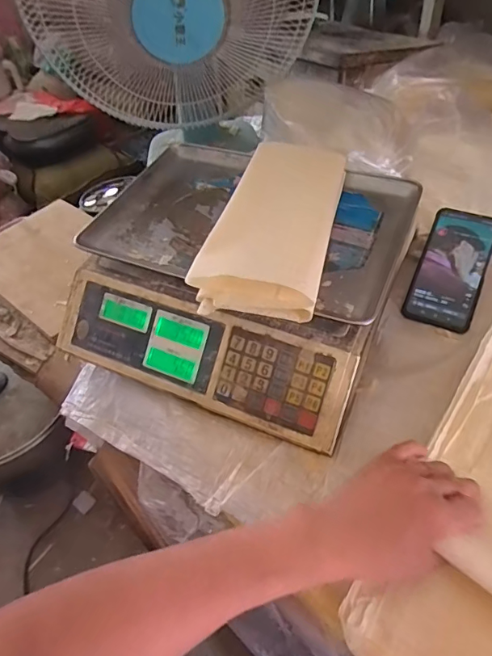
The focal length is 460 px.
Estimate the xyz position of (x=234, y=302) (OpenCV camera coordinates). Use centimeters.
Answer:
(-1.0, -2.2, 40.4)

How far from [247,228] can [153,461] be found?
24.4 centimetres

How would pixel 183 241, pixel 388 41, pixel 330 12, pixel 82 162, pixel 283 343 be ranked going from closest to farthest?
pixel 283 343 → pixel 183 241 → pixel 388 41 → pixel 330 12 → pixel 82 162

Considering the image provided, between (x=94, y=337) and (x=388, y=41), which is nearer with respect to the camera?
(x=94, y=337)

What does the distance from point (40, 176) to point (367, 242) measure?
1485 millimetres

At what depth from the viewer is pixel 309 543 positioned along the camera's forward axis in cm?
30.3

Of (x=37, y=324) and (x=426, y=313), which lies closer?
(x=426, y=313)

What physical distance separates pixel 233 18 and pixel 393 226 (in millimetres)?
400

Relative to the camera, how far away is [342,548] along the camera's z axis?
0.30 metres

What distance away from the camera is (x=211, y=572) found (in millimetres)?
290

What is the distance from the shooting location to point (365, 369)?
485mm

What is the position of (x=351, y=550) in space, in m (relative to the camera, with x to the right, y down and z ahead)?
(0.069, 0.144, 0.301)

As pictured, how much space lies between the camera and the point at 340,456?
0.43 meters

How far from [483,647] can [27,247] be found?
820 millimetres

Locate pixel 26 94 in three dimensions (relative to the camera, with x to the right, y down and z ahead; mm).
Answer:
(-844, -896, 1783)

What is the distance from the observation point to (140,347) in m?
0.50

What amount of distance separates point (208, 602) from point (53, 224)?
0.73 metres

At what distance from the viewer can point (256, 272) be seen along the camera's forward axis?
402mm

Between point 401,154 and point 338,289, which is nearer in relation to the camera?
point 338,289

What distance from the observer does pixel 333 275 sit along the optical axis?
1.524 feet

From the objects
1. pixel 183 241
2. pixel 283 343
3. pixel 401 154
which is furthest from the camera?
pixel 401 154

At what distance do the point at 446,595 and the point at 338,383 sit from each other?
0.18 metres

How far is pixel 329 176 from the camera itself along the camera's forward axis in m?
0.49
